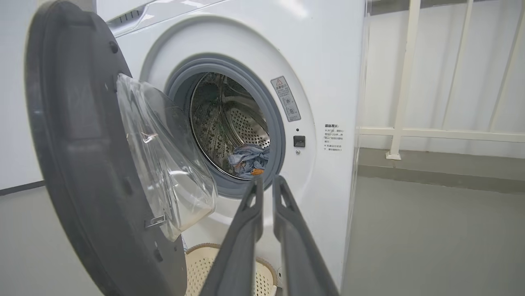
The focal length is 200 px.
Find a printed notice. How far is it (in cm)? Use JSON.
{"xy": [334, 132], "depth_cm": 32.5}
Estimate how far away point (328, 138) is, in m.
0.332
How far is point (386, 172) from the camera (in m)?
1.034
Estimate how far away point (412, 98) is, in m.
0.954
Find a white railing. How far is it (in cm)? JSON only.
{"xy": [400, 132], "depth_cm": 100.4}
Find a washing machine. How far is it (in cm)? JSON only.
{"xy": [250, 62], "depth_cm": 35.5}
